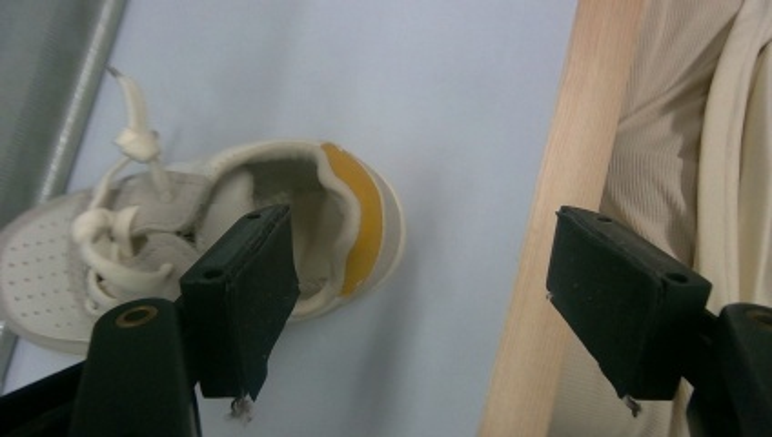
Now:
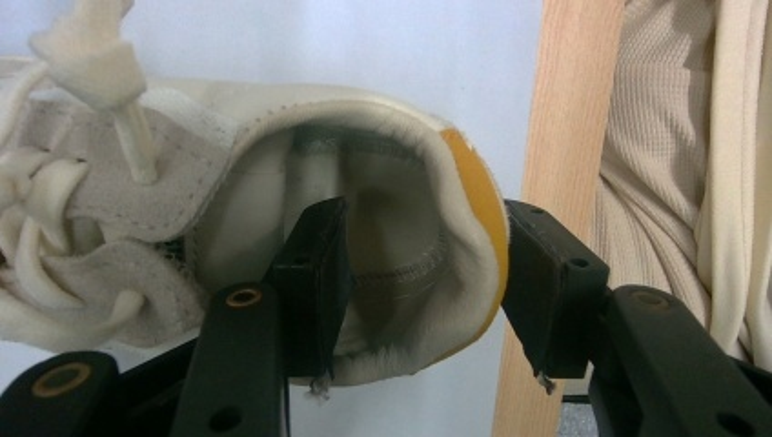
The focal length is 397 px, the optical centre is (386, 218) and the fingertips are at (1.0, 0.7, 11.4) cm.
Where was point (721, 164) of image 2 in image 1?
[707, 230]
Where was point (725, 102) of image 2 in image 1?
[709, 183]
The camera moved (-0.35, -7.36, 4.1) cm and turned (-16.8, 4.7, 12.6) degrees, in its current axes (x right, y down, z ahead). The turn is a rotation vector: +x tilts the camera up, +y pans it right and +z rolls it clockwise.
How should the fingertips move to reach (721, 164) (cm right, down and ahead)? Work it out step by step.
Match in image 1: (707, 230)
Lens distortion: small
Without the rotation = (707, 230) rotated by (16.8, -4.7, -12.6) degrees = (656, 47)
Parallax in y = 47 - 164 = -117 px
Pixels from centre = 47 - 218 = -171 px
Depth = (focal length × move down - pixels from centre × move ahead) / parallax = (397 × (-7.36) - (-171) × 4.1) / (-117) = (-2921.92 - (-701.1)) / (-117) = -2220.82 / (-117) = 19.0 cm
Right of the camera ≈ 16.3 cm
Down from the camera ≈ -2.6 cm
From the fingertips = (right, down, depth) - fingertips = (16.3, -2.6, 19.0) - (1.0, 0.7, 11.4) = (15.3, -3.3, 7.6) cm
Between the fingers? no
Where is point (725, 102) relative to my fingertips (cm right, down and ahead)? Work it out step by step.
Match in image 1: (709, 183)
Lens distortion: small
Without the rotation = (709, 183) rotated by (16.8, -4.7, -12.6) degrees = (657, -5)
Parallax in y = -5 - 102 = -107 px
Pixels from centre = -5 - 218 = -223 px
Depth = (focal length × move down - pixels from centre × move ahead) / parallax = (397 × (-7.36) - (-223) × 4.1) / (-107) = (-2921.92 - (-914.3)) / (-107) = -2007.62 / (-107) = 18.8 cm
Right of the camera ≈ 16.3 cm
Down from the camera ≈ -5.6 cm
From the fingertips = (right, down, depth) - fingertips = (16.3, -5.6, 18.8) - (1.0, 0.7, 11.4) = (15.3, -6.3, 7.4) cm
Between the fingers? no
